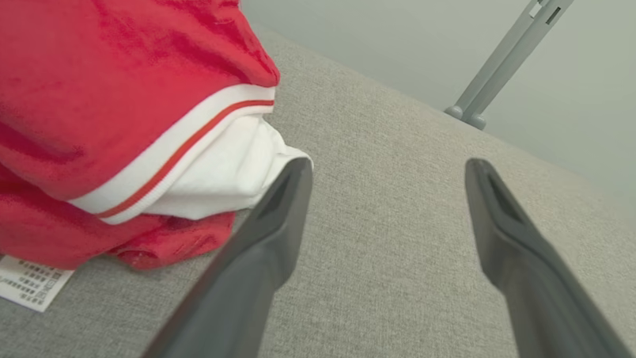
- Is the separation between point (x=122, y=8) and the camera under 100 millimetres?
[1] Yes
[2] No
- [2]
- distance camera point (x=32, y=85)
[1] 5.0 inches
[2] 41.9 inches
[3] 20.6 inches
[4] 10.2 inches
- [1]
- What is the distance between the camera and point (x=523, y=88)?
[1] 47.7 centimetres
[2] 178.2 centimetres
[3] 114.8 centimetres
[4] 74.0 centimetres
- [4]
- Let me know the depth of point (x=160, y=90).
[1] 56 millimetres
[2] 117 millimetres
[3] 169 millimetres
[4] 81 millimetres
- [3]
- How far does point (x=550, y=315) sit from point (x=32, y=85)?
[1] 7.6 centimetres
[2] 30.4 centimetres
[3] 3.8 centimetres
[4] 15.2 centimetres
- [4]
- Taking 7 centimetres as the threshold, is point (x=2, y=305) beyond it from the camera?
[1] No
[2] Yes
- [2]
